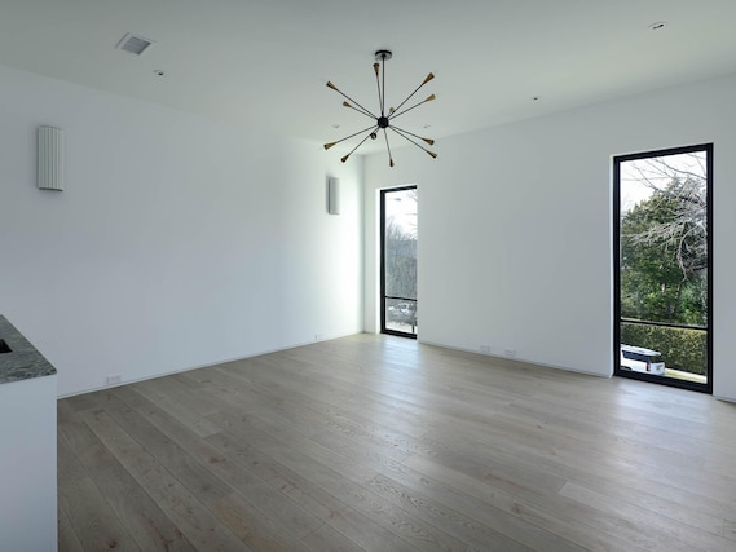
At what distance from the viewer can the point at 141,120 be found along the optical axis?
4430 millimetres

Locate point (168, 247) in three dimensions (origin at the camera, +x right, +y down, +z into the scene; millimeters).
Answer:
(-2243, -319, 4683)

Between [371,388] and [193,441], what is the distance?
1771 mm

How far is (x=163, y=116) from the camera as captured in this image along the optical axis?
15.1 ft

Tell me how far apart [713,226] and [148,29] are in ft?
16.7

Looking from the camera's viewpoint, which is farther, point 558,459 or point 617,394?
point 617,394

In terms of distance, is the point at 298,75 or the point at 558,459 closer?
the point at 558,459

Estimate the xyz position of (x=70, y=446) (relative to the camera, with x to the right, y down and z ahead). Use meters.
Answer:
(-2.14, 1.23, 2.99)

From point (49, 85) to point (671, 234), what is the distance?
20.4ft

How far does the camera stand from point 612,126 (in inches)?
175

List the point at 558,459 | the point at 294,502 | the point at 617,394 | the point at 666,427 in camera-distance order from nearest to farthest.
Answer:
1. the point at 294,502
2. the point at 558,459
3. the point at 666,427
4. the point at 617,394

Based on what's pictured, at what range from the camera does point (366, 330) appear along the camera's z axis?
7.13 meters

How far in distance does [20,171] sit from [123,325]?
5.49 ft

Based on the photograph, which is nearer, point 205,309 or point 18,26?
point 18,26

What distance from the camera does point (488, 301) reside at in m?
5.53

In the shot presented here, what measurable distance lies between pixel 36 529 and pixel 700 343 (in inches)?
205

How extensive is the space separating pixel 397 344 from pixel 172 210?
3514mm

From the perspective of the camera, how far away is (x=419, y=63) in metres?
3.50

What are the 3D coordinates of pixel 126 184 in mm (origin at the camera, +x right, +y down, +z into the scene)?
(-2526, -958, 4344)

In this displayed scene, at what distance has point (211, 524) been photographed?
216 centimetres

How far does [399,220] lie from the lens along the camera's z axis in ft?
22.2

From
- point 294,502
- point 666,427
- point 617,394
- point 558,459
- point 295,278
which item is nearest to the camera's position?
point 294,502

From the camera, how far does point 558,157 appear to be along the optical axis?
4853 millimetres
